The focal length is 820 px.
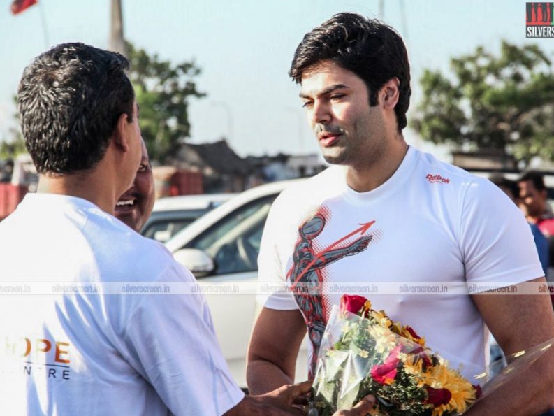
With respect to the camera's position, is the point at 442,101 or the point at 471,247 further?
the point at 442,101

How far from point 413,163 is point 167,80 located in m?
39.8

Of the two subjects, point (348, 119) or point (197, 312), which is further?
point (348, 119)

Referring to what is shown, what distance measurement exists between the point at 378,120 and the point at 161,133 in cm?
4293

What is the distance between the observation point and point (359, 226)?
236cm

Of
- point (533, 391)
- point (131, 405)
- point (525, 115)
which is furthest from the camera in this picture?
point (525, 115)

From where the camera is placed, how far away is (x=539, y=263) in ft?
7.32

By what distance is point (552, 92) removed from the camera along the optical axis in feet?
145

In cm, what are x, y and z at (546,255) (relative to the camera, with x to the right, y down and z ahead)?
(170, 30, 517)

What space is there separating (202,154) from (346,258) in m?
54.9

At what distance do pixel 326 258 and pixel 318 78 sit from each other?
53cm

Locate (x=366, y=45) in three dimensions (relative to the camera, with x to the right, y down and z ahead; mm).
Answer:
(261, -472, 2389)

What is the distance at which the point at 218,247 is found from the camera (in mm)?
5181

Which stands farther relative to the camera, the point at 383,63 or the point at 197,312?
the point at 383,63

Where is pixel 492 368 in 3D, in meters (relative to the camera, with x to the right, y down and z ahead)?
(0.58, 0.43, 2.20)

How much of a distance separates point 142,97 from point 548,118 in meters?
22.7

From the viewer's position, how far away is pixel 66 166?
72.5 inches

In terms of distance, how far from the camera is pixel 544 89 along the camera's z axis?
43818 millimetres

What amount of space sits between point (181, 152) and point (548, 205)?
51.8 meters

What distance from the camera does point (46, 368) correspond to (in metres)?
1.75

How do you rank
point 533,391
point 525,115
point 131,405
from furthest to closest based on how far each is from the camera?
point 525,115
point 533,391
point 131,405

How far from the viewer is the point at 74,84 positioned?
1826 millimetres

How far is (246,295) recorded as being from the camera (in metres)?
5.05
